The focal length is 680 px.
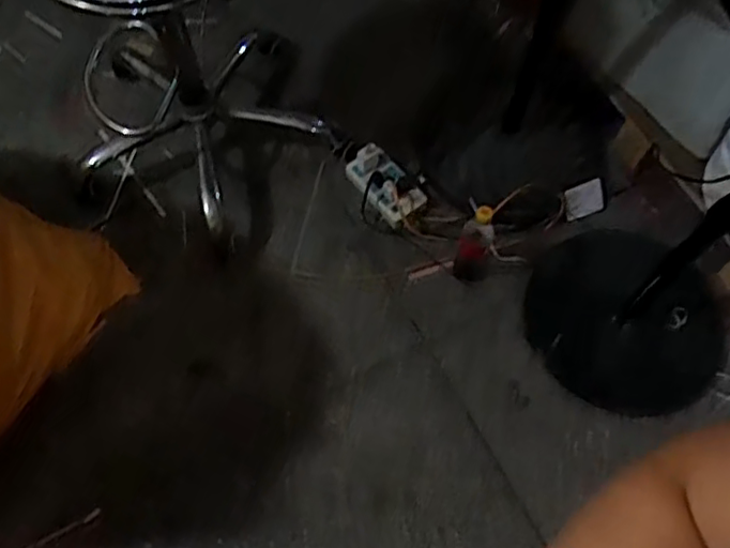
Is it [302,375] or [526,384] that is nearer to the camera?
[526,384]

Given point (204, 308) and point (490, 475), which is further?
point (204, 308)

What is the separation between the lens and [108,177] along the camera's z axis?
65.54 inches

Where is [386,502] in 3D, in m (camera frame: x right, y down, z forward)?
(0.041, 0.429, 1.276)

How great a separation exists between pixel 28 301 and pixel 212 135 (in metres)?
0.52

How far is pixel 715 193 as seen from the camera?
1235 mm

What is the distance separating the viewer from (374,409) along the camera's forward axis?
4.345 feet

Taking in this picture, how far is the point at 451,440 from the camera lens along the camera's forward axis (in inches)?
51.86

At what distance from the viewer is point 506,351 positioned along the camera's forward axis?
4.681 ft

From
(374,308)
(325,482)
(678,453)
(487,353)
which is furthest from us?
(374,308)

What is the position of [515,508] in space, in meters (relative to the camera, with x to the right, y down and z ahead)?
(0.280, 0.438, 1.267)

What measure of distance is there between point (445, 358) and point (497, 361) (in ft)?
0.36

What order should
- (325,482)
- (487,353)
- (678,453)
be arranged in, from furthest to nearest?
(487,353) → (325,482) → (678,453)

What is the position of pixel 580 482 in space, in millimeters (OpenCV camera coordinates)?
(405, 391, 1277)

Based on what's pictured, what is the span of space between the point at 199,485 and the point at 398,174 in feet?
2.66

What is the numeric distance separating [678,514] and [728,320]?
1.21 meters

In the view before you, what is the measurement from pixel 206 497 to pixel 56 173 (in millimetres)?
804

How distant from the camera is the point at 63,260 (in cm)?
139.1

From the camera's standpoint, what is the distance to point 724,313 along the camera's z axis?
1.40m

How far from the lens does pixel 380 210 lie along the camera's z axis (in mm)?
1585

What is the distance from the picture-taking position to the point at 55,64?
186.3 centimetres

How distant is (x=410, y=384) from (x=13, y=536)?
0.80 meters

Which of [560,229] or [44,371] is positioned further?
[560,229]
